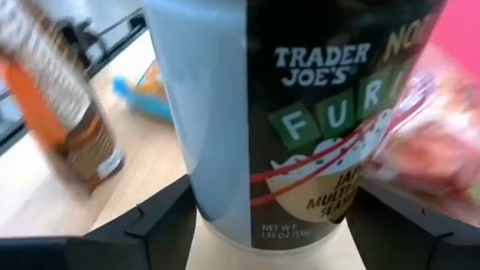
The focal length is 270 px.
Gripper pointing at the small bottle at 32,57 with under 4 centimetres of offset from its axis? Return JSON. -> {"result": false}
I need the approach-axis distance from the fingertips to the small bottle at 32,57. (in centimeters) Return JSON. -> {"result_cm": 1.6}
